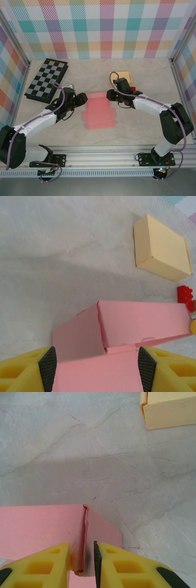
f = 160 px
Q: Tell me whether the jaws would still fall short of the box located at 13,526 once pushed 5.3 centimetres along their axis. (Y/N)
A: N
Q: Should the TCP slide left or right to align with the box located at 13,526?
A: Left
